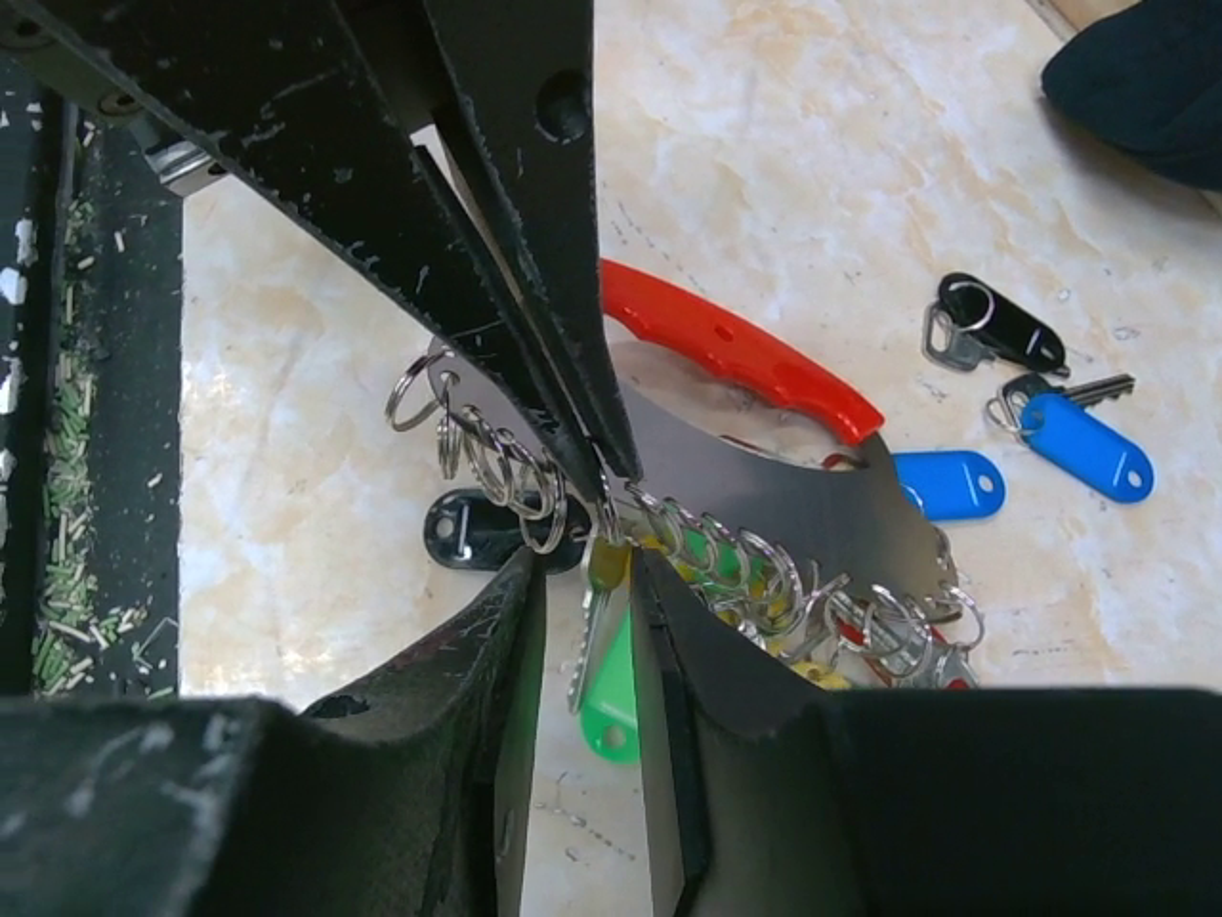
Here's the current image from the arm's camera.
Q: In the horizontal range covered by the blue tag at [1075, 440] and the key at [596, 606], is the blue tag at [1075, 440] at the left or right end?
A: right
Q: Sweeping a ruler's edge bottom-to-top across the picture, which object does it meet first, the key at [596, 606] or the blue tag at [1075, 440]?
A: the key
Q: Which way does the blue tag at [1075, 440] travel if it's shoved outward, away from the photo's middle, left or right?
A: right
